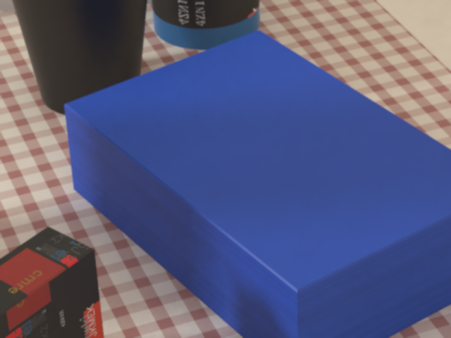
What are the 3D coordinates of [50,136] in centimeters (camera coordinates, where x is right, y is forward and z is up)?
(-10.1, 83.8, 1.9)

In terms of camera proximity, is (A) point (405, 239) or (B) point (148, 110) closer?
(A) point (405, 239)

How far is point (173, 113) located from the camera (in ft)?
2.455

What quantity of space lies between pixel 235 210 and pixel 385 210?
0.070 meters

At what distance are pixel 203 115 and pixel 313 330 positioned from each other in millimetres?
151

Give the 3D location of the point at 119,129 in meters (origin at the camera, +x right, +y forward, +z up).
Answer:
(-0.054, 0.738, 0.020)

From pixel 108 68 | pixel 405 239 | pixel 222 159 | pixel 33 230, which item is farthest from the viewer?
pixel 108 68

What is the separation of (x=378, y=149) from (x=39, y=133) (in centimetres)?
22.3

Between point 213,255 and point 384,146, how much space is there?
0.106 meters

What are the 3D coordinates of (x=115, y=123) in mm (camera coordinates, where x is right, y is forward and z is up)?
(-56, 742, 23)

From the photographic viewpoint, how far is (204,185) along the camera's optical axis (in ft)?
2.275

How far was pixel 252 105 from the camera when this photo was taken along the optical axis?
0.752 m

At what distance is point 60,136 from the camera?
837 mm

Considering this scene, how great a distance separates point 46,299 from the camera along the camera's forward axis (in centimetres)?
61.9

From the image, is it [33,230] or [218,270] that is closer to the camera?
[218,270]

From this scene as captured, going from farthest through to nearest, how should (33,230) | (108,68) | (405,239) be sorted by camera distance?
(108,68) > (33,230) > (405,239)

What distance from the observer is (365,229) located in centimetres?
65.9

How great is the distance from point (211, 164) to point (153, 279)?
2.61 inches

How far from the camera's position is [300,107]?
0.749m

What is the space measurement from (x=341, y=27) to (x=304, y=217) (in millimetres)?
290

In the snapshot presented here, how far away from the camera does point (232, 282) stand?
67.2 centimetres

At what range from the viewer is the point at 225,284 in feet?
2.230
